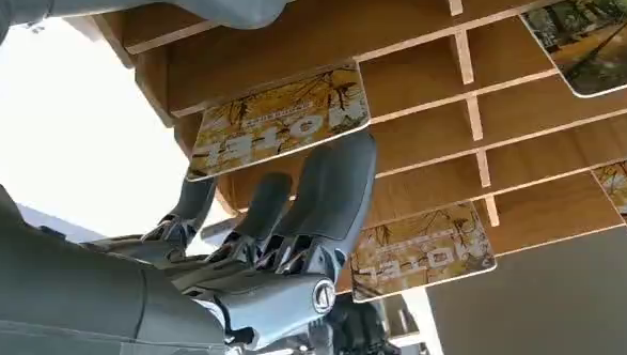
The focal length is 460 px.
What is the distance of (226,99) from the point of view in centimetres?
16.2

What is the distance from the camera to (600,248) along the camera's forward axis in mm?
316

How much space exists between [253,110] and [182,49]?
0.154ft

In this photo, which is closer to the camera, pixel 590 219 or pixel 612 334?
pixel 590 219

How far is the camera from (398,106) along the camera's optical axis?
171 millimetres

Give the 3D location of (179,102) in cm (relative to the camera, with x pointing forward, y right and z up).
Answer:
(16.5, -4.9, 2.7)

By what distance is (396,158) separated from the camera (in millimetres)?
187

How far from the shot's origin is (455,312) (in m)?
0.317

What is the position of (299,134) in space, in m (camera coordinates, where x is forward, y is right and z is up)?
(0.133, -0.004, 0.013)

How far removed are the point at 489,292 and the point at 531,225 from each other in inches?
4.85

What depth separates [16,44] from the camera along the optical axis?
8.59 inches

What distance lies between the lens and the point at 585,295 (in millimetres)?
301

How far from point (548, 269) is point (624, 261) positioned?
0.045 metres

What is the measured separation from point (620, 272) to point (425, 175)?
0.604 feet

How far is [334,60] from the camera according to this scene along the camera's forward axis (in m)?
0.153

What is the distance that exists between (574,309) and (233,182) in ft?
0.772

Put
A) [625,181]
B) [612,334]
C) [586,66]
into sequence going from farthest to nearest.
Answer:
[612,334], [625,181], [586,66]

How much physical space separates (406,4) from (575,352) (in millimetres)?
242

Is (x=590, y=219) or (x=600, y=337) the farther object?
(x=600, y=337)

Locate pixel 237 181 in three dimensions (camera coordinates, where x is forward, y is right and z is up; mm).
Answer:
(201, -33, -2)

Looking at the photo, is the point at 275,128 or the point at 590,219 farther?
the point at 590,219

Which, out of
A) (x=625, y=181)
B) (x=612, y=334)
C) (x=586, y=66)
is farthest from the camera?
(x=612, y=334)

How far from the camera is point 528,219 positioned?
0.697ft
